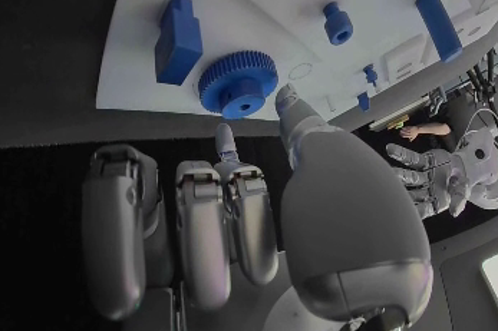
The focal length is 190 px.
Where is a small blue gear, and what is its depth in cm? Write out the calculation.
Pixel: (234, 86)
Endpoints: (200, 97), (276, 72)
Span in pixels = √((276 − 200)² + (97 − 72)²) = 80 px
Physical span ≈ 5.4 cm
Depth = focal length × physical span ÷ span in pixels = 190 × 5.4 ÷ 80 = 12.8 cm
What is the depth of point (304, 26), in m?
0.094
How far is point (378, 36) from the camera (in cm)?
12.5
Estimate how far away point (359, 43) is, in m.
0.127
